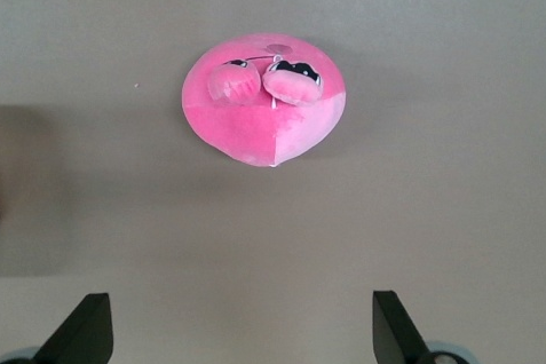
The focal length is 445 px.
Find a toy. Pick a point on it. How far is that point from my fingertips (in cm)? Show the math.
Where the fingertips would meet: at (242, 300), depth ≈ 16.4 cm
Toy: at (263, 99), depth ≈ 42.8 cm
Ahead = object depth - fingertip depth = 42.8 - 16.4 = 26.4 cm
Right of the fingertips ≈ 0.3 cm
Down from the fingertips ≈ -9.8 cm
Total distance = sqrt(ahead^2 + right^2 + down^2) = sqrt(26.4^2 + 0.3^2 + (-9.8)^2) = 28.2 cm
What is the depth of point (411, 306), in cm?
64.7
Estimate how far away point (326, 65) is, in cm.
49.7
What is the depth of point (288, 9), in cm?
56.4
